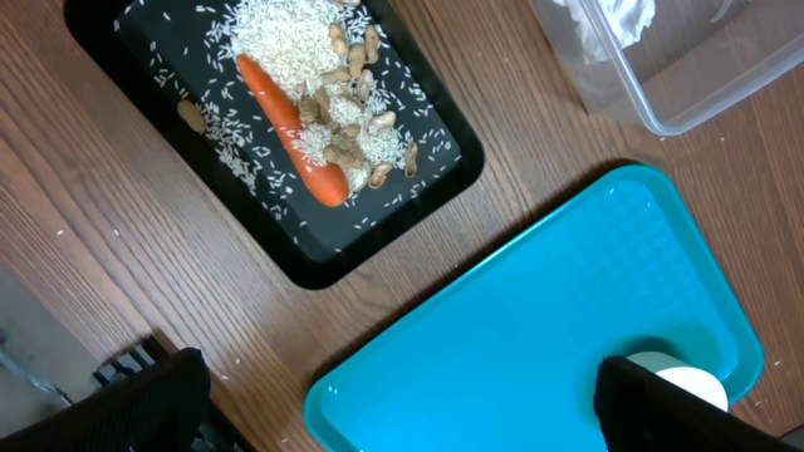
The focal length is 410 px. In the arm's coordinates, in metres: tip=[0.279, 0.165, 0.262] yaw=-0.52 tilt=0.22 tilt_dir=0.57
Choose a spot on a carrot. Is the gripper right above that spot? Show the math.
Carrot: at (324, 177)
Where the gripper would land: (370, 187)
Gap right in the image ~ -0.037 m
Gap up in the image ~ 0.011 m
Image right, in the arm's axes = (cos(yaw), sin(yaw)) = (cos(-0.52), sin(-0.52)) = (0.868, -0.497)
Image up, in the arm's axes = (-sin(yaw), cos(yaw)) = (0.497, 0.868)
Move = gap right * image right + gap up * image up = -0.037 * (0.868, -0.497) + 0.011 * (0.497, 0.868) = (-0.027, 0.028) m
Goal = tip + move = (0.279, 0.165) + (-0.027, 0.028) = (0.252, 0.193) m
Length of the move = sqrt((-0.027)**2 + 0.028**2) = 0.039 m
Lined up (within 0.02 m)? 0.039 >= 0.02, so no
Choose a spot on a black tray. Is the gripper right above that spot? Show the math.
Black tray: at (319, 240)
Where the gripper would land: (370, 187)
Gap right in the image ~ -0.046 m
Gap up in the image ~ -0.048 m
Image right, in the arm's axes = (cos(yaw), sin(yaw)) = (cos(-0.52), sin(-0.52)) = (0.868, -0.497)
Image up, in the arm's axes = (-sin(yaw), cos(yaw)) = (0.497, 0.868)
Move = gap right * image right + gap up * image up = -0.046 * (0.868, -0.497) + (-0.048) * (0.497, 0.868) = (-0.064, -0.019) m
Goal = tip + move = (0.279, 0.165) + (-0.064, -0.019) = (0.215, 0.146) m
Length of the move = sqrt((-0.064)**2 + (-0.019)**2) = 0.067 m
Lined up (within 0.02 m)? 0.067 >= 0.02, so no
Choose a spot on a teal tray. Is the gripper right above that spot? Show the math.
Teal tray: at (604, 286)
Where the gripper would land: (370, 187)
Gap right in the image ~ 0.228 m
Gap up in the image ~ -0.100 m
Image right, in the arm's axes = (cos(yaw), sin(yaw)) = (cos(-0.52), sin(-0.52)) = (0.868, -0.497)
Image up, in the arm's axes = (-sin(yaw), cos(yaw)) = (0.497, 0.868)
Move = gap right * image right + gap up * image up = 0.228 * (0.868, -0.497) + (-0.100) * (0.497, 0.868) = (0.148, -0.200) m
Goal = tip + move = (0.279, 0.165) + (0.148, -0.200) = (0.427, -0.035) m
Length of the move = sqrt(0.148**2 + (-0.200)**2) = 0.249 m
Lined up (within 0.02 m)? 0.249 >= 0.02, so no
